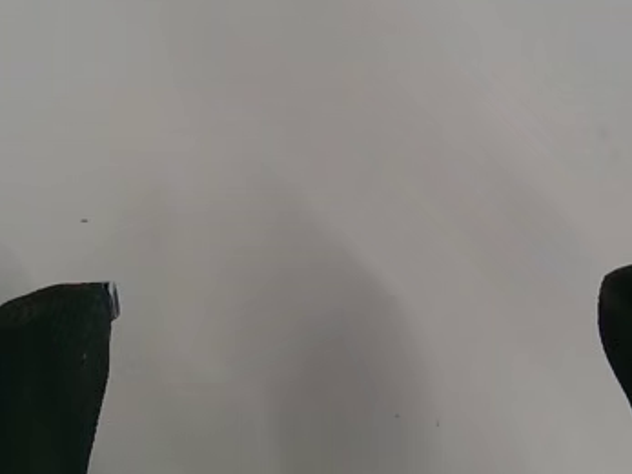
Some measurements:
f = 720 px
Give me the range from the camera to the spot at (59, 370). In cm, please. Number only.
8.0
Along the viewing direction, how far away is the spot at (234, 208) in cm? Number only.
15.4
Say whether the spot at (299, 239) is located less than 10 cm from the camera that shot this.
No
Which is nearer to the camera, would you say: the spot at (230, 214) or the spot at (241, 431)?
spot at (241, 431)
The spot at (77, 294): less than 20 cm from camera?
Yes
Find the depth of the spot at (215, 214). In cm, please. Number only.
15.2
